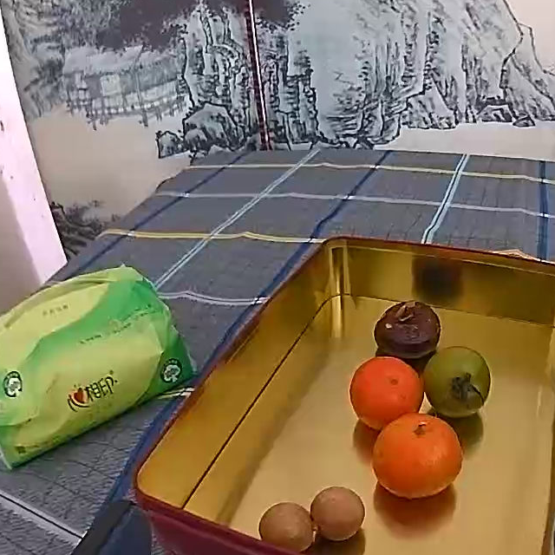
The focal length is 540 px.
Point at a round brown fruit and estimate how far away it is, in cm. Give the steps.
Pixel: (339, 512)
Endpoints: (325, 488), (350, 537)
Span in pixels = √((350 - 325)² + (537 - 488)²) = 55 px
Real span ≈ 2.4 cm
Depth = focal length · real span / span in pixels = 540 · 2.4 / 55 = 23.6 cm
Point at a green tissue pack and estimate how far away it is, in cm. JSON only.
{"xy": [94, 344], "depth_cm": 28.3}
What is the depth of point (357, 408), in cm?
27.7
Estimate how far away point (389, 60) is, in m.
0.717
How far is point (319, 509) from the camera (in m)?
0.223
